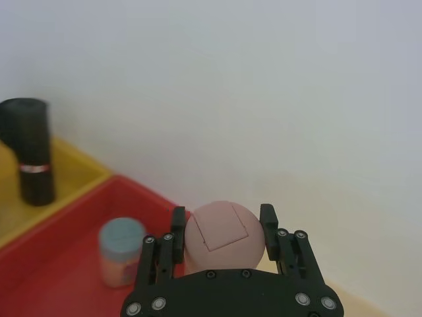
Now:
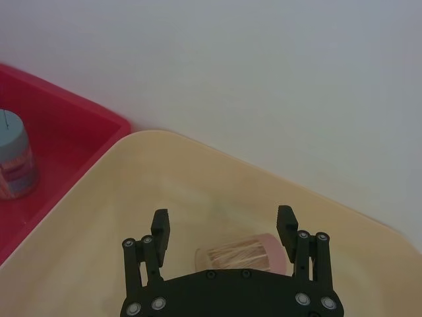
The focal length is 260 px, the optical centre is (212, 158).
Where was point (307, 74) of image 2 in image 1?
[366, 217]
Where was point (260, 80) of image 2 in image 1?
[326, 216]
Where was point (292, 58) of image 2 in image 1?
[353, 205]
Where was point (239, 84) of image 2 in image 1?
[308, 216]
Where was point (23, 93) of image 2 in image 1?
[133, 200]
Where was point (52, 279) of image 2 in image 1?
out of view
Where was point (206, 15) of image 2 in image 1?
[287, 170]
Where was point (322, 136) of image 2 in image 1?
[379, 263]
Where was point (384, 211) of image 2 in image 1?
out of view
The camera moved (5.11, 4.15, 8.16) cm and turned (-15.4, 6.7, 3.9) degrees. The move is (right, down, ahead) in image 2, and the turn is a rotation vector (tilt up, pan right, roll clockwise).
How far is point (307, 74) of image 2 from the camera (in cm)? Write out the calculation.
Same point in image 1: (366, 217)
Lens distortion: small
With the camera's turn undone = (366, 217) rotated by (15.4, -6.7, -3.9) degrees = (326, 136)
Shift in y = 136 − 74 = 62 px
Pixels from centre = 136 − 158 = -22 px
Depth = (focal length × move down − pixels from centre × move ahead) / shift = (260 × 4.15 − (-22) × 8.16) / 62 = (1079 − (-179.52)) / 62 = 1258.52 / 62 = 20.3 cm
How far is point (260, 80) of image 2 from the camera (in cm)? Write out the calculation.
Same point in image 1: (326, 216)
Lens distortion: small
With the camera's turn undone = (326, 216) rotated by (15.4, -6.7, -3.9) degrees = (291, 138)
Shift in y = 138 − 80 = 58 px
Pixels from centre = 138 − 158 = -20 px
Depth = (focal length × move down − pixels from centre × move ahead) / shift = (260 × 4.15 − (-20) × 8.16) / 58 = (1079 − (-163.2)) / 58 = 1242.2 / 58 = 21.4 cm
